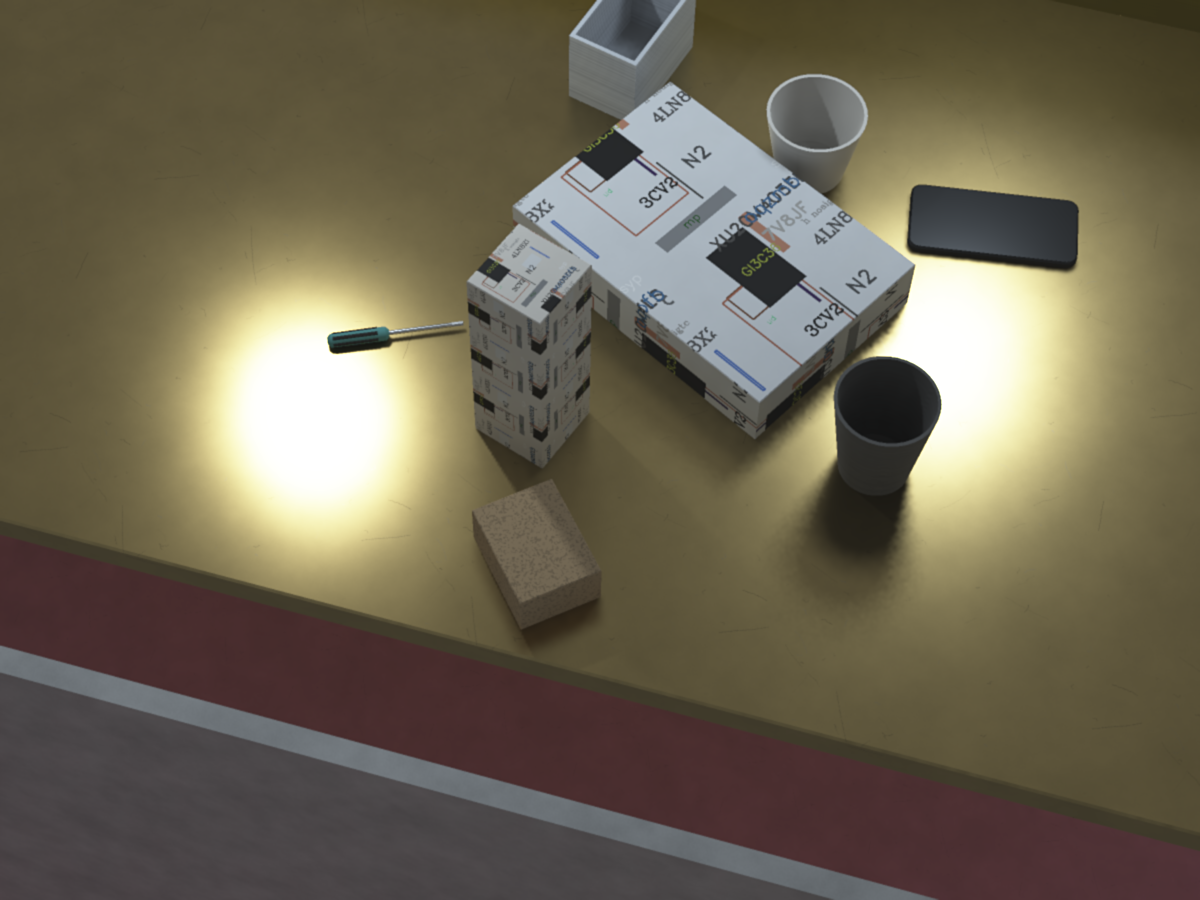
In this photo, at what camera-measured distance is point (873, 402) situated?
1919mm

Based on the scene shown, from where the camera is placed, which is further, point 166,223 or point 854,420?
point 166,223

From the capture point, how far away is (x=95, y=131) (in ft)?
6.95

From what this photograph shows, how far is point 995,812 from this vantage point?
275.7 centimetres

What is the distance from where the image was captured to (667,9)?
84.76 inches

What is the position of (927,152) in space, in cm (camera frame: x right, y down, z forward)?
(30.1, -27.3, 211.8)

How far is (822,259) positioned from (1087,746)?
18.61 inches

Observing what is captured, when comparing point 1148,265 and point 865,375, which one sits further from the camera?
point 1148,265

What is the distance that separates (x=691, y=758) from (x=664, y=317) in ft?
3.19

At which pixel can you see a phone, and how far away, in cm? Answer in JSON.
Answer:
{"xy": [993, 226], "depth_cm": 206.4}

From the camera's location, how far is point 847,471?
6.261 ft

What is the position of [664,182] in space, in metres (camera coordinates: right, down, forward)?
(0.057, -0.235, 2.023)

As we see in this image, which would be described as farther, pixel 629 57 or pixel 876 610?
pixel 629 57

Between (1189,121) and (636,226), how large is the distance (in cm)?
54.7

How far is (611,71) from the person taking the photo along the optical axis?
208.6cm

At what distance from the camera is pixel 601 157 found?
2.04 m

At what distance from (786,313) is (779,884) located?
549 millimetres

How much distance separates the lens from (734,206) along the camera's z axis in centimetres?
201.0
